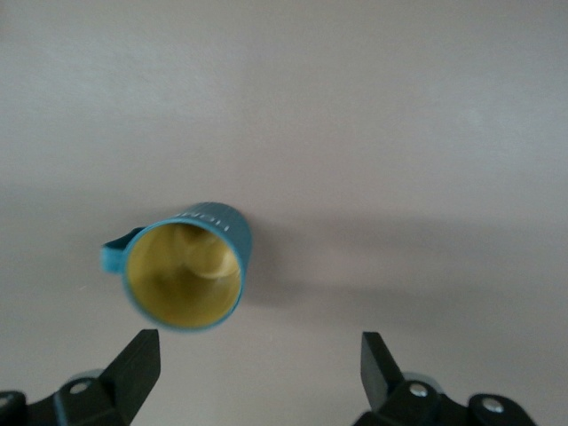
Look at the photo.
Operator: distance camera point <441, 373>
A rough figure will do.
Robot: Roughly 14 in from the viewpoint.
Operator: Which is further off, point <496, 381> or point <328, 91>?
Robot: That would be point <496, 381>.
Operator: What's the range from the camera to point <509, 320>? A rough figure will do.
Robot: Close to 13 in.
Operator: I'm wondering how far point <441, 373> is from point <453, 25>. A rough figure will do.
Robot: Just about 13 in.
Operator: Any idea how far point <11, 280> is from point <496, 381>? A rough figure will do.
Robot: The distance is about 20 in.
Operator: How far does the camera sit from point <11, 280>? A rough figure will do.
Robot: The depth is 13 in.
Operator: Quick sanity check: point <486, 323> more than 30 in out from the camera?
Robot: No.
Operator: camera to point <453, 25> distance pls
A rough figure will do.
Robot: Its depth is about 11 in.
